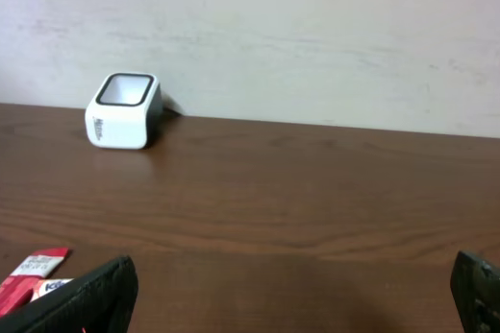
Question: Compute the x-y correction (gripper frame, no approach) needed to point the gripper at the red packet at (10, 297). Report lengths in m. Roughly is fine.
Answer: 0.22 m to the left and 0.13 m down

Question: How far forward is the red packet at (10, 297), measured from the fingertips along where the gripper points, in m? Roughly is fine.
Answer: 0.11 m

